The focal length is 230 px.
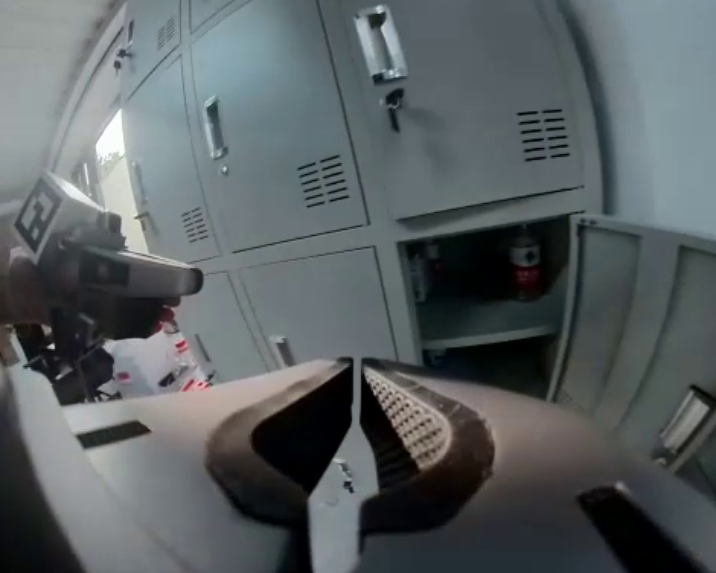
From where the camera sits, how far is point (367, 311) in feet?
1.195

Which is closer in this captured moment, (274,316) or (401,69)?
(401,69)

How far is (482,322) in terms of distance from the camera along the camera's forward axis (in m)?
0.428

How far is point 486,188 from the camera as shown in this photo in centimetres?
23.5

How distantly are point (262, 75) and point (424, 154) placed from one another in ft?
0.896

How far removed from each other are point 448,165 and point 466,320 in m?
0.322

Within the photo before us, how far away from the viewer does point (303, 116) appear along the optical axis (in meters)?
0.260

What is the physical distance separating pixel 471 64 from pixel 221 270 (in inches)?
20.43

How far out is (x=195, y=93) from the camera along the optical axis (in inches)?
10.81

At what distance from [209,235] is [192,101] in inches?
10.16

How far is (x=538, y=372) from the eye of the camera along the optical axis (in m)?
0.478

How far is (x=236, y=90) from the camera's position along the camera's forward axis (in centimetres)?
26.1

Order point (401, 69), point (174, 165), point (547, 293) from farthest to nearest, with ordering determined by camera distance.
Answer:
point (547, 293)
point (174, 165)
point (401, 69)

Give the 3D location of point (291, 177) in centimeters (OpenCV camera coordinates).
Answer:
(-9.8, -15.6, 30.3)

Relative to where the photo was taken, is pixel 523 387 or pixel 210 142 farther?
pixel 523 387

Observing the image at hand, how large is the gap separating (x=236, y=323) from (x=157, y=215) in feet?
1.027

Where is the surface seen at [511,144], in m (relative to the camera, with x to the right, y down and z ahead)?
(0.182, -0.162, 0.207)

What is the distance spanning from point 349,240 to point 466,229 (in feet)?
0.527

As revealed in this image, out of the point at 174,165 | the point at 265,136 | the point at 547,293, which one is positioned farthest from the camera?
the point at 547,293

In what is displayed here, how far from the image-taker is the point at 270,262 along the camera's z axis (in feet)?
1.230

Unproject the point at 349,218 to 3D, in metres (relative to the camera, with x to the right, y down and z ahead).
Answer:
(-0.012, -0.094, 0.308)

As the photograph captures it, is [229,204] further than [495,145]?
Yes

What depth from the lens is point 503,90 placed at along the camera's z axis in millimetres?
181
